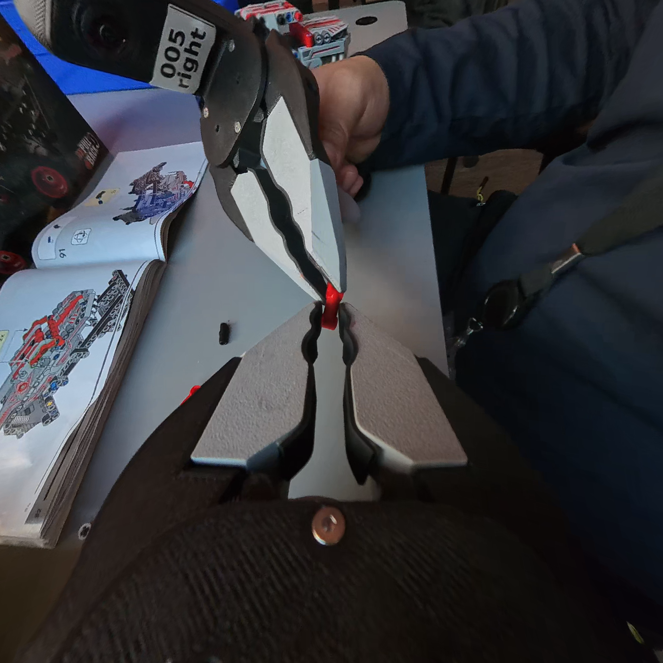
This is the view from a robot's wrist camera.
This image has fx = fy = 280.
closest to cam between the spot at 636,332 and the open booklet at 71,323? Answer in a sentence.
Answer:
Depth-wise, of the spot at 636,332 and the open booklet at 71,323, the nearer is the spot at 636,332.
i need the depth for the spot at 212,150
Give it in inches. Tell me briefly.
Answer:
The spot at 212,150 sits 7.1 inches from the camera.
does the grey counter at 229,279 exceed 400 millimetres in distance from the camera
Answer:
No.
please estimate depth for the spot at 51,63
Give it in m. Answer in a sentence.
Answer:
Seen from the camera, the spot at 51,63 lies at a depth of 0.413 metres.
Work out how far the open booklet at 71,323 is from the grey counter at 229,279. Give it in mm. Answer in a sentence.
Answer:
The straight-line distance between the open booklet at 71,323 and the grey counter at 229,279 is 115 millimetres.
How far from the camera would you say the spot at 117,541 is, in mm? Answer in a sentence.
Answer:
Along the camera's viewing axis, the spot at 117,541 is 51 millimetres out.
